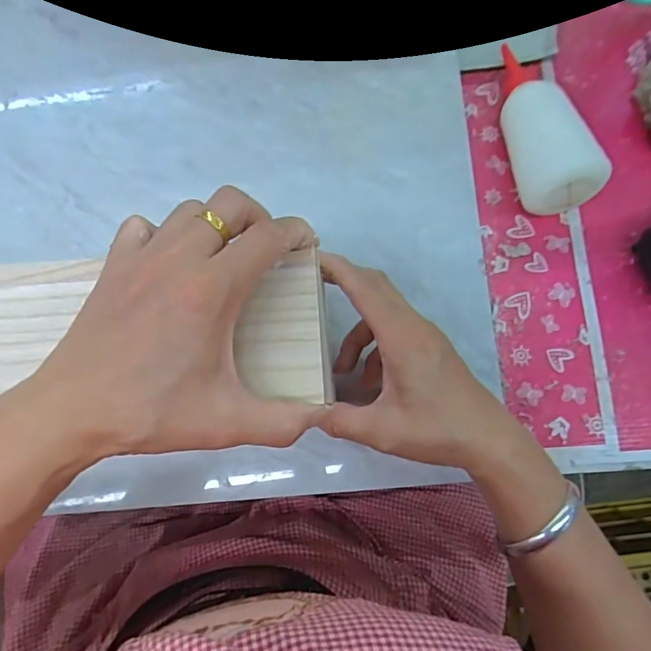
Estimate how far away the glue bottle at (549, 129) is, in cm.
39.4
